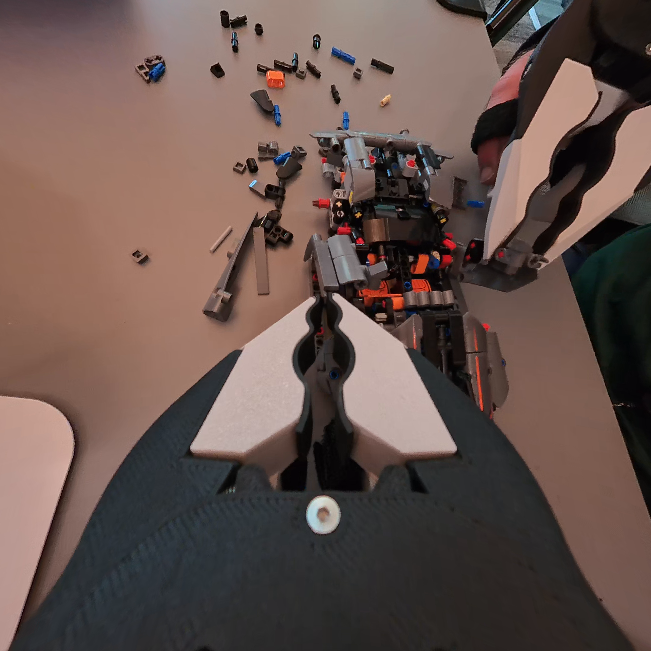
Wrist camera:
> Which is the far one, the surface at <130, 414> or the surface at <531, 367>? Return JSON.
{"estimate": "surface at <531, 367>"}
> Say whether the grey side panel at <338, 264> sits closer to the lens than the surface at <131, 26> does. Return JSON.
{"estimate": true}
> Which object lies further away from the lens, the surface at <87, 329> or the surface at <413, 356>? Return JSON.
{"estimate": "surface at <87, 329>"}
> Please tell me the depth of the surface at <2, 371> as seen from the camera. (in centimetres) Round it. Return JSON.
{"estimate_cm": 15}
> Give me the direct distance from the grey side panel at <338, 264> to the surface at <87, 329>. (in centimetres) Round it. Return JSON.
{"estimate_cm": 16}
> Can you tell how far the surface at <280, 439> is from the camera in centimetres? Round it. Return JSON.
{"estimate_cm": 7}
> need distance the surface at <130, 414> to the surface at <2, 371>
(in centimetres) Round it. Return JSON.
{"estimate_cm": 7}
